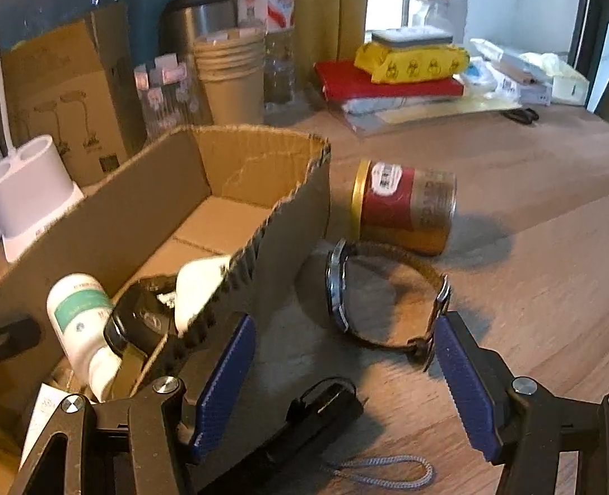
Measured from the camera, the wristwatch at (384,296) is 20.5 cm away.
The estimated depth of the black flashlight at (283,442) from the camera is 13.2 cm.
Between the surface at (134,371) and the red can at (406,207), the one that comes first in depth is the surface at (134,371).
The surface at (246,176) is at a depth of 25.5 cm.
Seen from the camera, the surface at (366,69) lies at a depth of 37.5 cm.
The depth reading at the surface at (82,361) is 13.9 cm.
